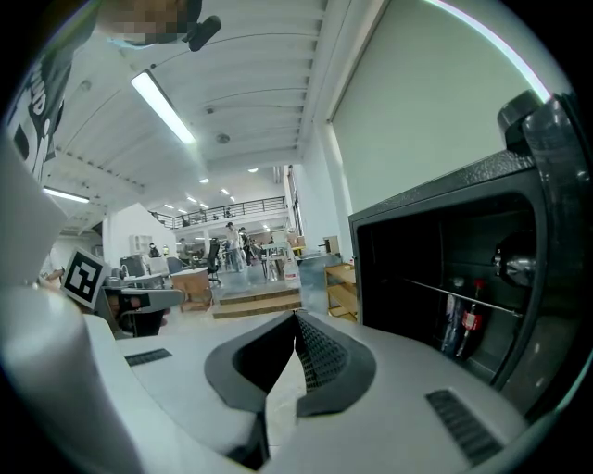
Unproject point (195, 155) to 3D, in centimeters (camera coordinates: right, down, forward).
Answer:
(-180.9, -156.5, 203.0)

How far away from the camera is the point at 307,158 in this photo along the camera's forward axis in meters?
2.398

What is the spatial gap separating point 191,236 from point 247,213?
2.042 metres

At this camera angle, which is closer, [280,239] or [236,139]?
[236,139]

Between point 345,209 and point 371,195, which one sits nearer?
point 371,195

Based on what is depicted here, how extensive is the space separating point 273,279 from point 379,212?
10.003 ft

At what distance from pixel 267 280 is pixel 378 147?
295.9 centimetres

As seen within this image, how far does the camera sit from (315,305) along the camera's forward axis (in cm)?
154.4

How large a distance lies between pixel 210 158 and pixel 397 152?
310.7 cm

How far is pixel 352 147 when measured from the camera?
4.305 feet

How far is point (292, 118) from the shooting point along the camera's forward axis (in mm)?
1838

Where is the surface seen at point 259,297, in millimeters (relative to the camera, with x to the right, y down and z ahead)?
(-599, 1018, 2327)

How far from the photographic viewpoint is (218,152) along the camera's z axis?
224.8cm

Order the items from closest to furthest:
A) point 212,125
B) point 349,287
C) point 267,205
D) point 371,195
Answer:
1. point 371,195
2. point 349,287
3. point 212,125
4. point 267,205

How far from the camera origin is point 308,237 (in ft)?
11.492

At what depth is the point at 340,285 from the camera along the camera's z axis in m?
1.490

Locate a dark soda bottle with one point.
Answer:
(471, 318)

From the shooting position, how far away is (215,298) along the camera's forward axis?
2.455 m
